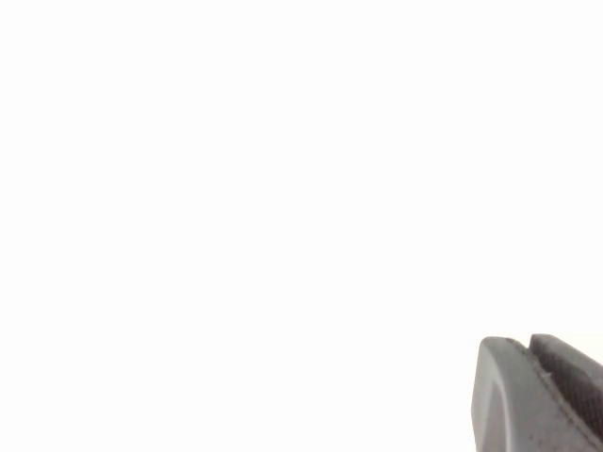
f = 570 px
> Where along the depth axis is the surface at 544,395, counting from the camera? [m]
0.09
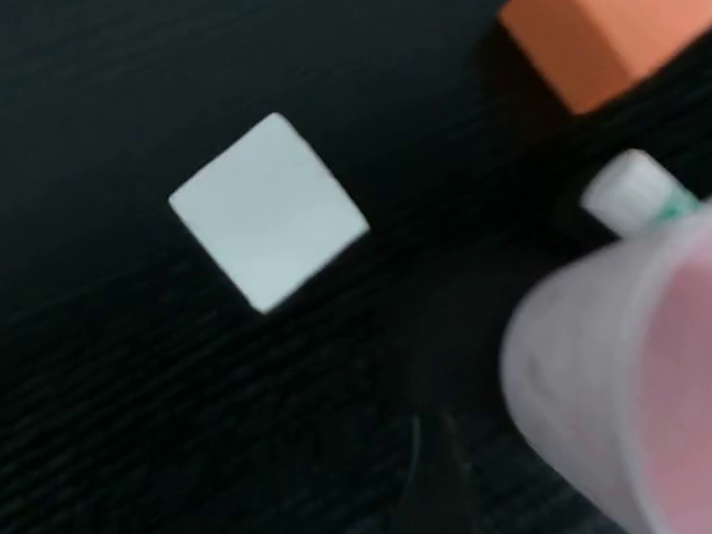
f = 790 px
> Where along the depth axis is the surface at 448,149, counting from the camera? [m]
0.23
